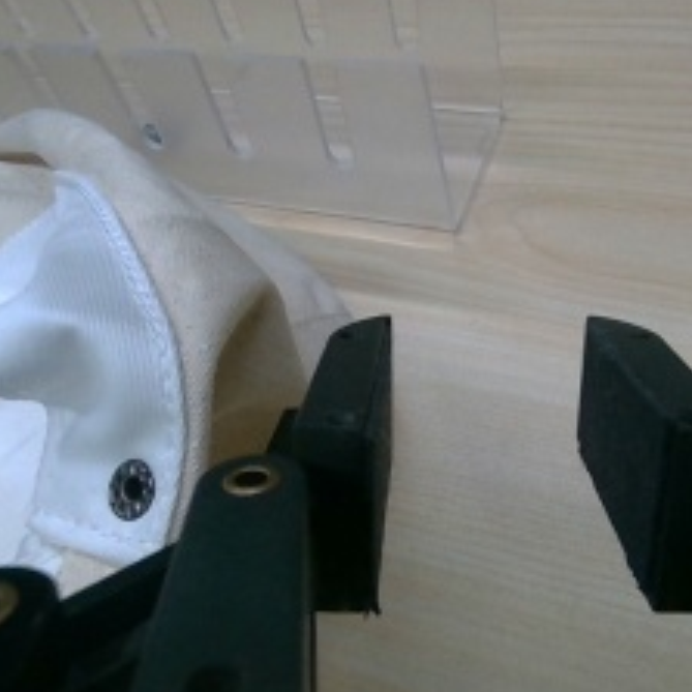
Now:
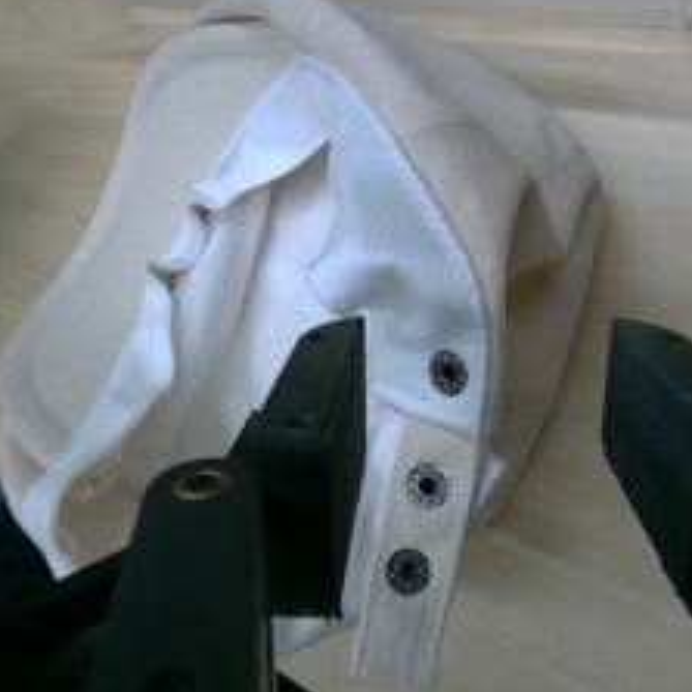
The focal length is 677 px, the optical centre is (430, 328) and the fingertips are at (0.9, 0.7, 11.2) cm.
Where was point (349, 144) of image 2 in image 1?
[67, 225]
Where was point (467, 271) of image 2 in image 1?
[167, 348]
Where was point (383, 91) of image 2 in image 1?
[122, 185]
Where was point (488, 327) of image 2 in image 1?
[186, 419]
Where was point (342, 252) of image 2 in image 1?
[15, 309]
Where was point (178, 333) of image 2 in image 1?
out of view
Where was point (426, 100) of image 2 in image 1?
[168, 198]
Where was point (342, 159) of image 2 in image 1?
[54, 236]
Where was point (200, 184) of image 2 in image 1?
out of view
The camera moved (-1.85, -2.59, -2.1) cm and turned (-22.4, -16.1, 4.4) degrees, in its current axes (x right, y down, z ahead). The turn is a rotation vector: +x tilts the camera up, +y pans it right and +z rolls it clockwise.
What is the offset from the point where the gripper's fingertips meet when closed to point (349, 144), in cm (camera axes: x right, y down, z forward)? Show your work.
Same point in image 1: (67, 225)
Lens distortion: small
Without the rotation = (67, 225) rotated by (22.4, 16.1, -4.4) degrees = (239, -27)
Disparity in y = -27 - 144 = -171 px
Pixels from centre = -27 - 328 = -355 px
Depth = (focal length * move down - pixels from centre * move ahead) / disparity = (677 * (-2.59) - (-355) * (-2.1)) / (-171) = (-1753.43 - 745.5) / (-171) = -2498.93 / (-171) = 14.6 cm
Right of the camera = (x - centre x) * depth / focal length = (349 - 430) * 14.6 / 677 = -1.7 cm
Down from the camera = (y - centre y) * depth / focal length = (144 - 328) * 14.6 / 677 = -4.0 cm
Offset = (right, down, depth) - fingertips = (-1.7, -4.0, 14.6) - (0.9, 0.7, 11.2) = (-2.6, -4.7, 3.4) cm
Would the fingertips close on that exact spot? no
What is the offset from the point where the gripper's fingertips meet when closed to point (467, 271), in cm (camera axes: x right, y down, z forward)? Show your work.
Same point in image 1: (167, 348)
Lens distortion: small
Without the rotation = (167, 348) rotated by (22.4, 16.1, -4.4) degrees = (354, 92)
Disparity in y = 92 - 271 = -179 px
Pixels from centre = 92 - 328 = -236 px
Depth = (focal length * move down - pixels from centre * move ahead) / disparity = (677 * (-2.59) - (-236) * (-2.1)) / (-179) = (-1753.43 - 495.6) / (-179) = -2249.03 / (-179) = 12.6 cm
Right of the camera = (x - centre x) * depth / focal length = (467 - 430) * 12.6 / 677 = 0.7 cm
Down from the camera = (y - centre y) * depth / focal length = (271 - 328) * 12.6 / 677 = -1.1 cm
Offset = (right, down, depth) - fingertips = (0.7, -1.1, 12.6) - (0.9, 0.7, 11.2) = (-0.2, -1.8, 1.4) cm
Would the fingertips close on that exact spot? no
